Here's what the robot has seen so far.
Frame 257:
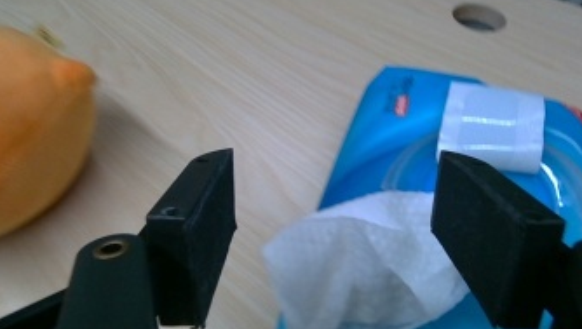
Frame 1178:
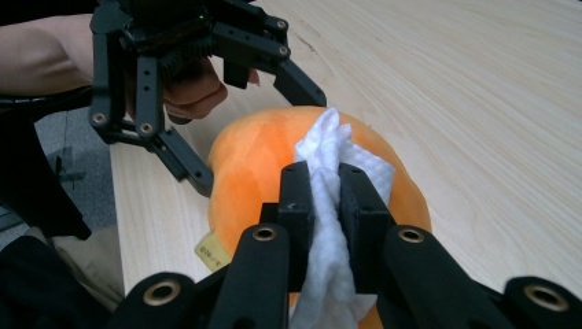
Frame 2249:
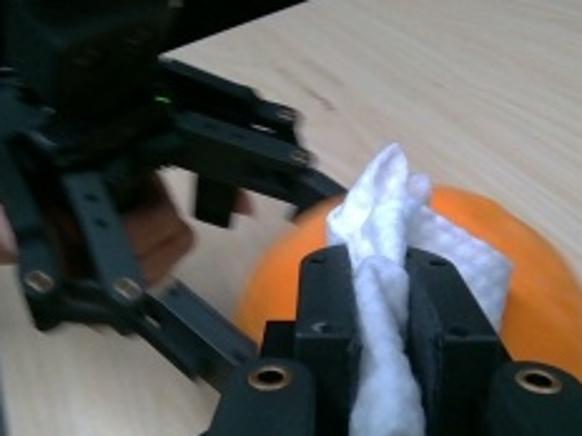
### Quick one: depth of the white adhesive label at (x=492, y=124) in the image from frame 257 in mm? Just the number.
153

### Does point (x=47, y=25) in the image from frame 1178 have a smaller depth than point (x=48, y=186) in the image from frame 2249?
No

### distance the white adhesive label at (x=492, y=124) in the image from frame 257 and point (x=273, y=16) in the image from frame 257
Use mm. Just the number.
254

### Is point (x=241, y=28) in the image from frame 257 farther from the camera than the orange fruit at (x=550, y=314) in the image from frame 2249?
Yes

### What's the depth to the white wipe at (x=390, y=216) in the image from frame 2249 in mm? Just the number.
112

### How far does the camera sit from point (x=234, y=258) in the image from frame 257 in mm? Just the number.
208

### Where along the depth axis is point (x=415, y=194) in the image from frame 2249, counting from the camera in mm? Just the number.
130

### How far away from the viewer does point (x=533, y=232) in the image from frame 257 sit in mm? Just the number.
66

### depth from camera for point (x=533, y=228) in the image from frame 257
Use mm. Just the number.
65

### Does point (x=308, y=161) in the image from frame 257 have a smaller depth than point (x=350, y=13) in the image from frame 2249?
Yes

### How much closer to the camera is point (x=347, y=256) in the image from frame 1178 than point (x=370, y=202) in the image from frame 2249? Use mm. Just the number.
47

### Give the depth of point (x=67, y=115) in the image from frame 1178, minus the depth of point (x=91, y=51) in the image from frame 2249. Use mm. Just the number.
1371

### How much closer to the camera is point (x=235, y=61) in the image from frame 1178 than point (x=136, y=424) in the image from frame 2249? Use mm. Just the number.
59

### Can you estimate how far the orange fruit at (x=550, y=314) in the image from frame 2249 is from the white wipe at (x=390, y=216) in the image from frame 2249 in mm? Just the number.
40

